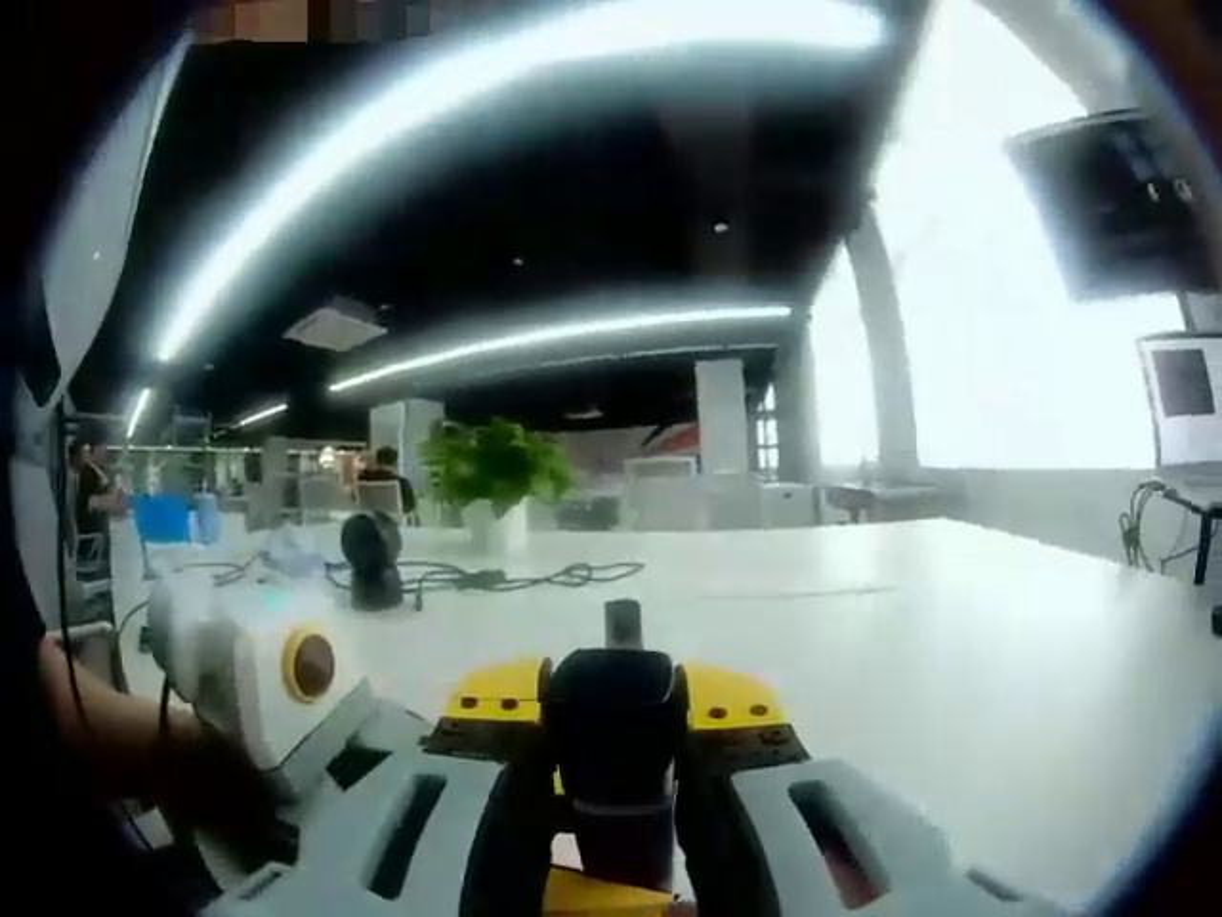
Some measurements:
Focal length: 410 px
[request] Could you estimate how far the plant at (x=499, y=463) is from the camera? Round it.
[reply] 85 centimeters
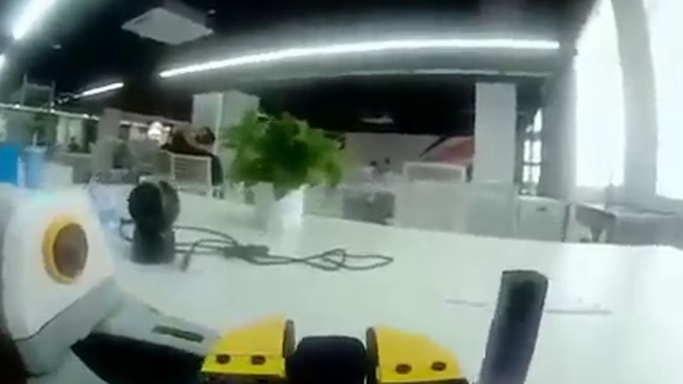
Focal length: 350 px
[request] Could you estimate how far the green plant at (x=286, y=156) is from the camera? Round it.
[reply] 86 centimeters
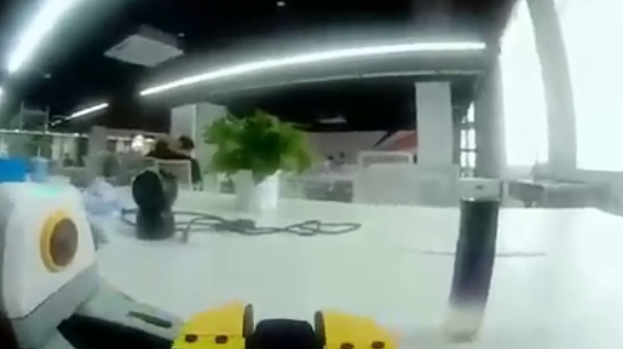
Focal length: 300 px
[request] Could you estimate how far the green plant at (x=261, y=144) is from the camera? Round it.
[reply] 89 centimeters
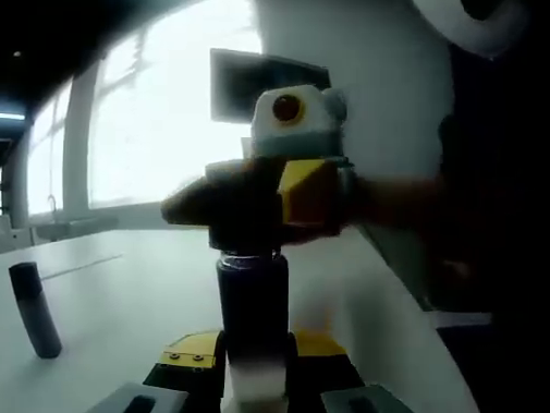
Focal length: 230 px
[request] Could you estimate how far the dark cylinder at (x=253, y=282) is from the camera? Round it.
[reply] 9 centimeters
